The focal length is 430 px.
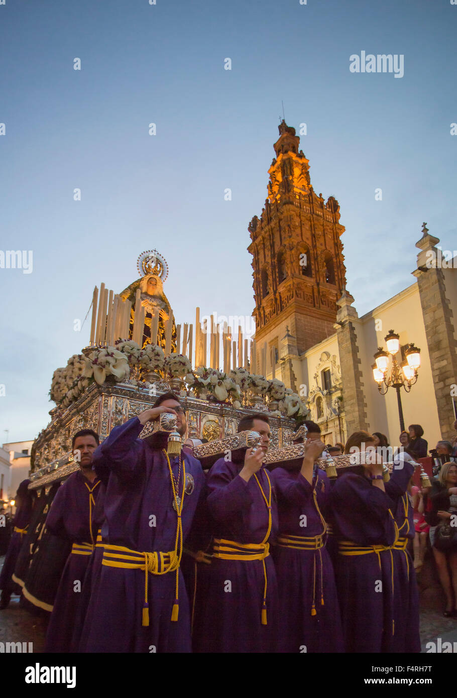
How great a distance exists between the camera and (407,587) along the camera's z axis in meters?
3.46

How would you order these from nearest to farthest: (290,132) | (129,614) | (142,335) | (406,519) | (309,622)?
(129,614) < (309,622) < (406,519) < (142,335) < (290,132)

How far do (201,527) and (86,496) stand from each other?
1.22 metres

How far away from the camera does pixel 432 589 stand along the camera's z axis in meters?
5.26

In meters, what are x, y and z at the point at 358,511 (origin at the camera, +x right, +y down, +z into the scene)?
(1.06, 1.32, 3.48)

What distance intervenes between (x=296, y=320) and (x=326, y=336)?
2.86 meters

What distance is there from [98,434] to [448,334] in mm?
17636

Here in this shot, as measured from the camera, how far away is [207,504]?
3.01 metres

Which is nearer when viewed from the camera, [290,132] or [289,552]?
[289,552]

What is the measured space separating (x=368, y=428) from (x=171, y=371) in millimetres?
19288

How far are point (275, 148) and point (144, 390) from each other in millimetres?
46897

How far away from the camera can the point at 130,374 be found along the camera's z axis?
5.02 meters

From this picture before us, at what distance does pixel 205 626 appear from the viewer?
2.89 metres

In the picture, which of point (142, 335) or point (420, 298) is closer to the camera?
point (142, 335)

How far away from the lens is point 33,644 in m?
3.76

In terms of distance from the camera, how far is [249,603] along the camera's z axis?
110 inches

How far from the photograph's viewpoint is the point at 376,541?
3404 millimetres

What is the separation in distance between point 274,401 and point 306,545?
10.1 ft

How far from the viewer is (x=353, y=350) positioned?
77.1ft

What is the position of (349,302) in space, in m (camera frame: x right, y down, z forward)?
(6.96, -2.68, 24.67)

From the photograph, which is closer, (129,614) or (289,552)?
(129,614)

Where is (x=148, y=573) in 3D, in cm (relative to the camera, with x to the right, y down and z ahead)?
(-47, 130, 249)

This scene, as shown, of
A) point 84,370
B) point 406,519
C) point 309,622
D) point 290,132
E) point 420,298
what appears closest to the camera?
point 309,622
